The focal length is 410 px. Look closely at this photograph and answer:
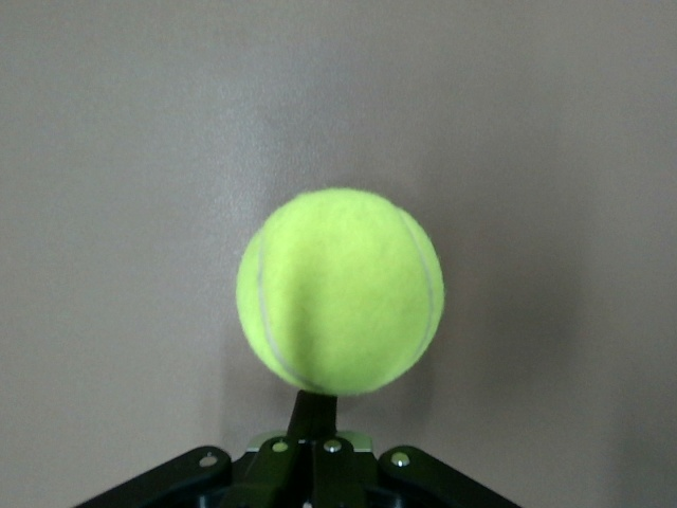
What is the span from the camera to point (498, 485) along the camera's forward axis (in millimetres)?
168

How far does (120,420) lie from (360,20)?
0.183 metres

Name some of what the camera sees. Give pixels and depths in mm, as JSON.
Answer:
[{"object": "ball", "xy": [339, 291], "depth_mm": 128}]

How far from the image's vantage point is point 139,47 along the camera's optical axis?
0.505ft

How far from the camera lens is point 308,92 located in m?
0.155

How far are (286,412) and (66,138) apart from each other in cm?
13.7

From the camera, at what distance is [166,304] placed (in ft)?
0.528

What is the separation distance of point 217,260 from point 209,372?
0.045m

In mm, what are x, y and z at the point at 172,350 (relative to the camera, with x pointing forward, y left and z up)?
(162, 67, -37)

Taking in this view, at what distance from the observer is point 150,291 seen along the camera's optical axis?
0.160 metres

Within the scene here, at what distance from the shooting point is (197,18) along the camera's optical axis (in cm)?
15.4

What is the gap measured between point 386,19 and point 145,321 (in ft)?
0.487

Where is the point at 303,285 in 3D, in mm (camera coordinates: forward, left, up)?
(127, 12, -8)

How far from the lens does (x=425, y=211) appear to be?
0.517 ft

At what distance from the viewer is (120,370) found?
16.3 cm
